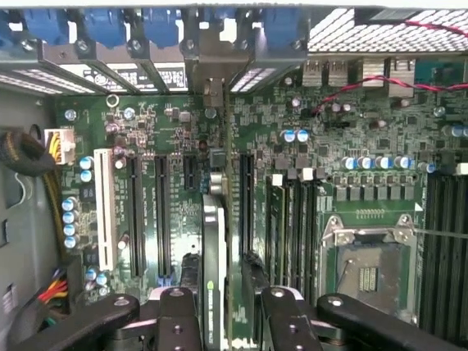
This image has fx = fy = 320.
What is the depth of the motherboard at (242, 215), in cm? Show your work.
Physical size ≈ 27.1 cm
Endpoints: (65, 234), (429, 197)
Size in the image = √((429 − 65)² + (234 − 197)²) = 366 px
Depth = focal length × physical size / size in the image = 320 × 27.1 / 366 = 23.7 cm
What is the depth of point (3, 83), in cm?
16.2
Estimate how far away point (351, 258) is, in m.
0.245
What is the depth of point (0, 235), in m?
0.175
